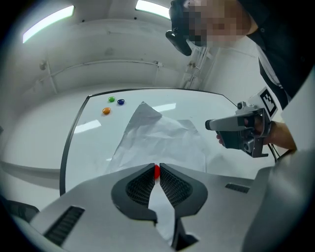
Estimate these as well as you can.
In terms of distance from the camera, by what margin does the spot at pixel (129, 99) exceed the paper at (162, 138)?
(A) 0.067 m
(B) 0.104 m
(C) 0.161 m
B
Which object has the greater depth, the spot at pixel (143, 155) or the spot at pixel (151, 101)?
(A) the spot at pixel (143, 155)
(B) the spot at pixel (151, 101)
B
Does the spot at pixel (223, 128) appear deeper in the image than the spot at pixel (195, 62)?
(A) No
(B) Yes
A
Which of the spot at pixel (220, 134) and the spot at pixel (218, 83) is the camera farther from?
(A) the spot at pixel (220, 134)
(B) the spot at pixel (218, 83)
B
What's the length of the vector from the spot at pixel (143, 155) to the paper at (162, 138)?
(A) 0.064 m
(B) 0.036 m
A
